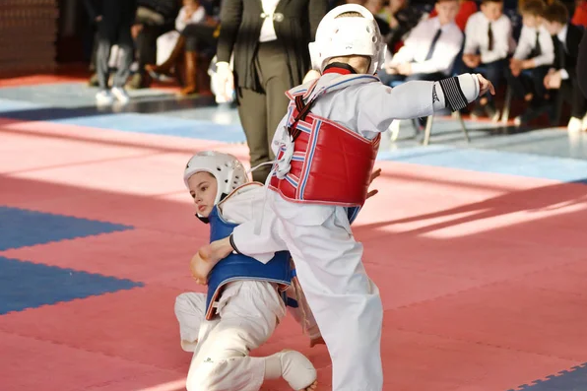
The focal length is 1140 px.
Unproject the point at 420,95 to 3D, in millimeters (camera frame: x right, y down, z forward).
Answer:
(411, -327, 3716)

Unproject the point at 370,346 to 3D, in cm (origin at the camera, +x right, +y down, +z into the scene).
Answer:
(27, 52, 394)

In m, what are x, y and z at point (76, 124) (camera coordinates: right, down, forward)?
(-2.47, -0.81, 12.99)

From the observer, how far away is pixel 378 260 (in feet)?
22.5

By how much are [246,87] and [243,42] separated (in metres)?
0.27

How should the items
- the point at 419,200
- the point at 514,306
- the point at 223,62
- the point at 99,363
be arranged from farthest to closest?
the point at 419,200 → the point at 223,62 → the point at 514,306 → the point at 99,363

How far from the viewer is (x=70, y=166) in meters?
10.3

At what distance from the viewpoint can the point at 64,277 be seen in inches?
254

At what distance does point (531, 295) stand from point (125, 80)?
10.1 metres

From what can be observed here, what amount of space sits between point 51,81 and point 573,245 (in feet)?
39.6

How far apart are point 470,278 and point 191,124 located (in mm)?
6947

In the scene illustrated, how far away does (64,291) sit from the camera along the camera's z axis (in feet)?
20.1

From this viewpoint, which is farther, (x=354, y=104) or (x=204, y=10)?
(x=204, y=10)

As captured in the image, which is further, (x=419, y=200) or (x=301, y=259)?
(x=419, y=200)

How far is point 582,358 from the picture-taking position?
4.97 metres

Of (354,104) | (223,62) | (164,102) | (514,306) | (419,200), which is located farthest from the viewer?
(164,102)

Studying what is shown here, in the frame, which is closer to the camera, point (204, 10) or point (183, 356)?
point (183, 356)

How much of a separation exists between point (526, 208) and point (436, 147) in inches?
114

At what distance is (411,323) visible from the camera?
5535 mm

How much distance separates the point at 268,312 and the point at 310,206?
0.66 metres

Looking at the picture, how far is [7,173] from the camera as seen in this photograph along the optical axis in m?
9.95

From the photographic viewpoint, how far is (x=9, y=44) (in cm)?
1928

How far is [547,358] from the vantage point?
16.3 ft
